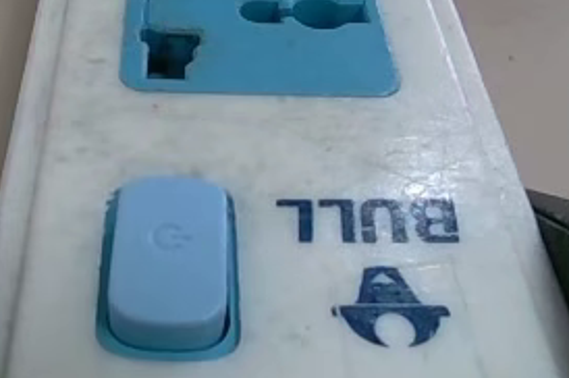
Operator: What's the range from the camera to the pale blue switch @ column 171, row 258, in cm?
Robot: around 7.5cm
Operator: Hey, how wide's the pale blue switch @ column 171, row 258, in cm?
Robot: around 1.1cm
